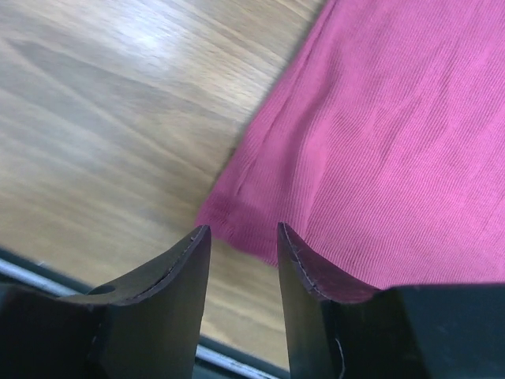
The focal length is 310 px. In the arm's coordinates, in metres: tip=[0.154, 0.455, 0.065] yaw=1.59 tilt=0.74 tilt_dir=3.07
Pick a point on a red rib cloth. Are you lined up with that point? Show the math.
Red rib cloth: pixel (372, 150)
Spot straight below the gripper: (240, 217)
Offset right in the image ≈ 0.079 m
Offset up in the image ≈ 0.038 m
Image right, in the arm's axes = (cos(yaw), sin(yaw)) = (cos(1.59), sin(1.59)) = (-0.019, 1.000)
Image up, in the arm's axes = (-sin(yaw), cos(yaw)) = (-1.000, -0.019)
Move = offset right * image right + offset up * image up = 0.079 * (-0.019, 1.000) + 0.038 * (-1.000, -0.019) = (-0.040, 0.078) m
New position = tip + move = (0.154, 0.455) + (-0.040, 0.078) = (0.114, 0.533) m
Length of the move = sqrt((-0.040)^2 + 0.078^2) = 0.088 m
Lined up (within 0.02 m)? 0.088 >= 0.02, so no
